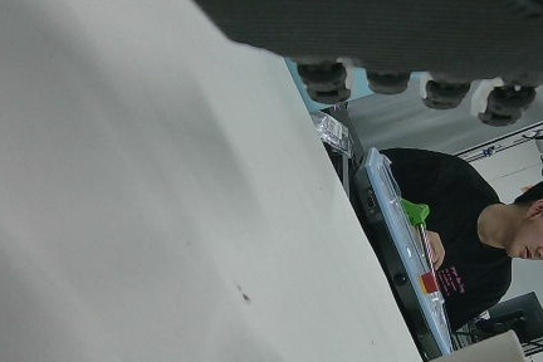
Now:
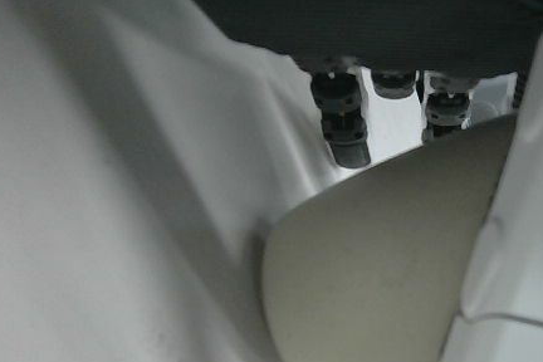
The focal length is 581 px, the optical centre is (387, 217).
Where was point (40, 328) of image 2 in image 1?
out of view
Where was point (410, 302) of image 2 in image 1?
out of view
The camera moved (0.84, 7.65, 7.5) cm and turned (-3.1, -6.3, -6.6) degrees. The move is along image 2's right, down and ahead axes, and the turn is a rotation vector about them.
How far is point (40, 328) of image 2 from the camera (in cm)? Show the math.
Same point in image 1: out of view, so can't triangulate
Depth by eye: about 9.2 cm
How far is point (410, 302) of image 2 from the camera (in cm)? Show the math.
Same point in image 1: out of view, so can't triangulate
Depth by eye: about 11.8 cm
